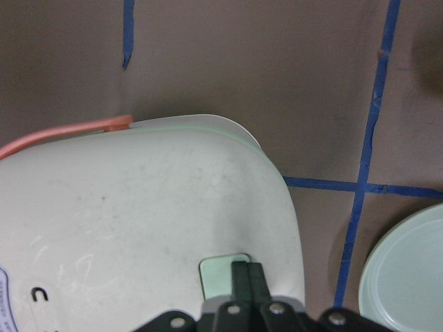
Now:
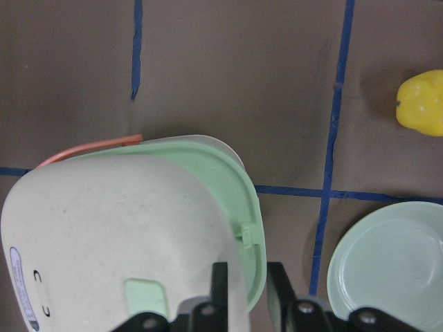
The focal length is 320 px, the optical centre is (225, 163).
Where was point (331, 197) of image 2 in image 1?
[367, 192]
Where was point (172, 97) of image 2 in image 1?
[174, 66]
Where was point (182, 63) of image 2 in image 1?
[187, 22]
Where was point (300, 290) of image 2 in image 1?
[324, 299]
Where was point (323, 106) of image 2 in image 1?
[363, 79]
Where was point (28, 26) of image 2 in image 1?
out of view
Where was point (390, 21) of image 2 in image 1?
out of view
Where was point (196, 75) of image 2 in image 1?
[204, 37]
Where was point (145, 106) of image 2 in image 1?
[140, 77]
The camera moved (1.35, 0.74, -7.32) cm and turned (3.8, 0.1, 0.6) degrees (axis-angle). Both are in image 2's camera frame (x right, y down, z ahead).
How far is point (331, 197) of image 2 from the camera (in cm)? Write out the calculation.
Same point in image 1: (367, 192)
Lens distortion: small
With the camera's turn undone = (367, 192) rotated by (-3.8, -0.1, -0.6) degrees = (368, 212)
Disparity in x = 368 - 331 = 37 px
Pixels from centre = 368 - 225 = 143 px
Depth = (focal length × move right - pixels from centre × move ahead) / disparity = (320 × 1.35 - 143 × (-7.32)) / 37 = (432 - (-1046.76)) / 37 = 1478.76 / 37 = 40.0 cm
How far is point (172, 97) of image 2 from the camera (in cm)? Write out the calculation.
Same point in image 1: (174, 66)
Lens distortion: small
With the camera's turn undone = (174, 66) rotated by (-3.8, -0.1, -0.6) degrees = (173, 89)
Disparity in y = 89 - 97 = -8 px, too small to triangulate
Depth ≈ 38.6 cm
